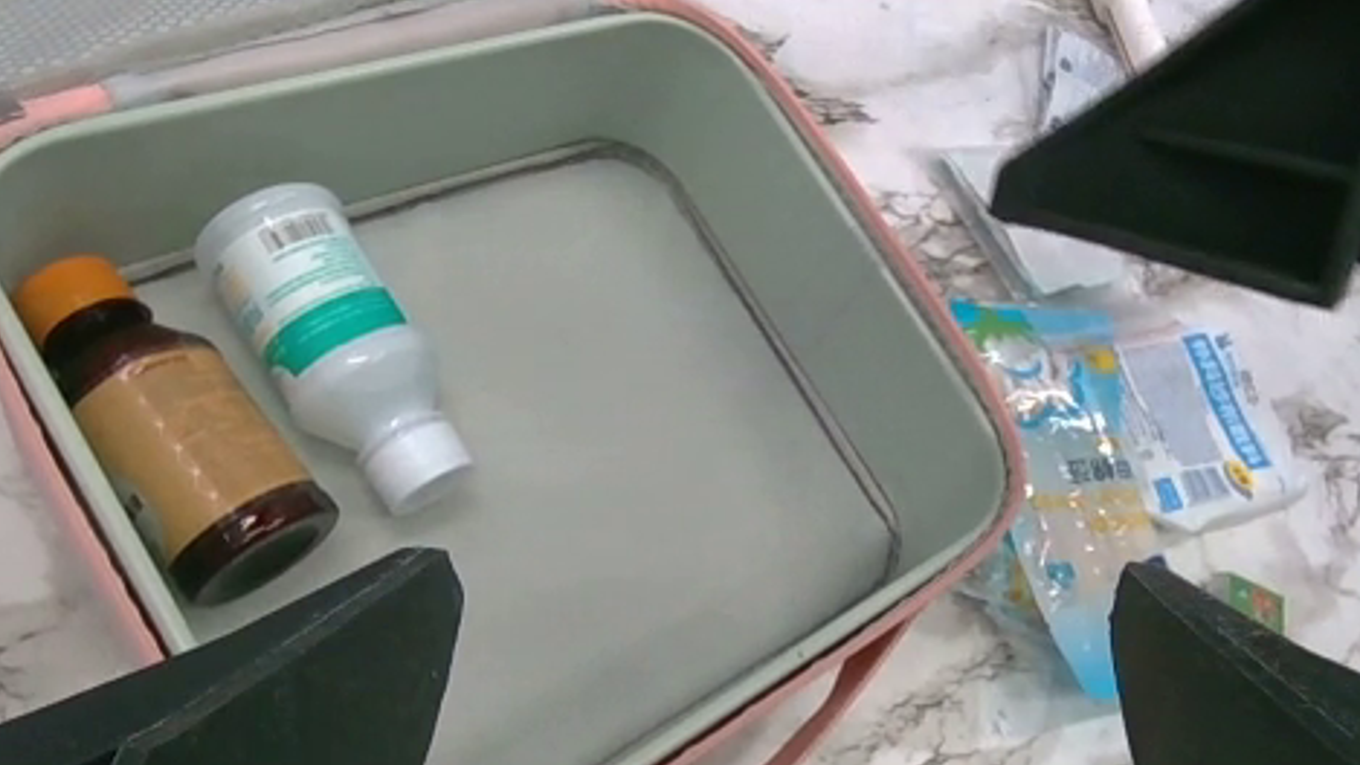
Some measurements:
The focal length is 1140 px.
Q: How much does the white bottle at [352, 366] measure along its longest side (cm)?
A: 10 centimetres
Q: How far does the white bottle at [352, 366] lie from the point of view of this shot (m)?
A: 0.33 metres
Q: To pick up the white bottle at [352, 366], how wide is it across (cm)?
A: 4 centimetres
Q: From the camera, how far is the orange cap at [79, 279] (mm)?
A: 309 millimetres
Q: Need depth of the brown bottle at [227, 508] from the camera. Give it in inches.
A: 12 inches
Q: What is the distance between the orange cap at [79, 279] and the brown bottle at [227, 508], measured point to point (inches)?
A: 3 inches
